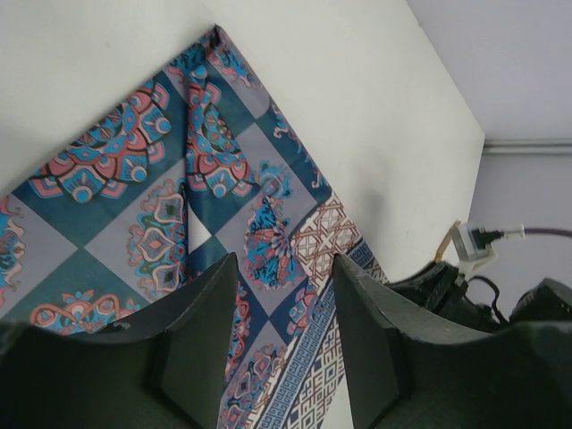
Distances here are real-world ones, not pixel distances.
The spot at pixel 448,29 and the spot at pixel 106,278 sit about 53.0 cm from each other.
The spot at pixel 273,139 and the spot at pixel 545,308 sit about 29.6 cm from each other.
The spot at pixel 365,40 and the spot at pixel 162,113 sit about 27.5 cm from each other.
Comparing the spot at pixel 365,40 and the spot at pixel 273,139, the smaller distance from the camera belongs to the spot at pixel 273,139.
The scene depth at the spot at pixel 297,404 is 39.8 cm.
